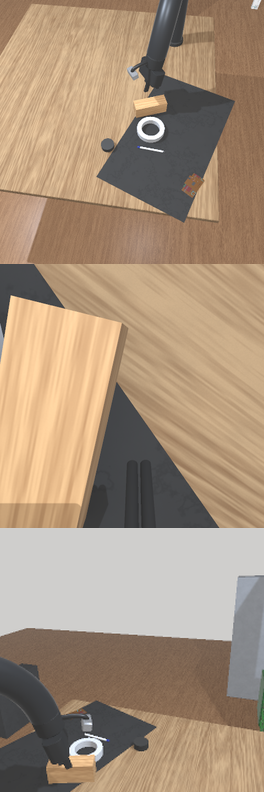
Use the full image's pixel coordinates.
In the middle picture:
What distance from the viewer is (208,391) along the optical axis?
0.197 meters

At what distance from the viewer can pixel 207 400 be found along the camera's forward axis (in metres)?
0.198

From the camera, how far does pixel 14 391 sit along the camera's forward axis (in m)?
0.142

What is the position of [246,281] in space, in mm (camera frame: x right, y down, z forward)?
(71, -71, 183)

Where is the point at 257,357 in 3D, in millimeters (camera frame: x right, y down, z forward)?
(81, -25, 191)

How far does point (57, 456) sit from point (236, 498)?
13.3 centimetres

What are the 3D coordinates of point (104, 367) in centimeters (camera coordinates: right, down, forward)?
(-1.2, -1.3, 13.8)

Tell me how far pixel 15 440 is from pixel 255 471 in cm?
15.6

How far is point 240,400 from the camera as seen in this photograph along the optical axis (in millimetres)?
197

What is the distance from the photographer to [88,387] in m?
0.140

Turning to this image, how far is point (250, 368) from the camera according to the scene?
19.3cm

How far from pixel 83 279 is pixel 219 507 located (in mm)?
178

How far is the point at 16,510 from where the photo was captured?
0.500ft

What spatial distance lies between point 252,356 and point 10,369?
143mm

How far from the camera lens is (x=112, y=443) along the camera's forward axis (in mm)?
205

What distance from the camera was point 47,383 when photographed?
5.52 inches

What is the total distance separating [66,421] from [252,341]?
0.126 m
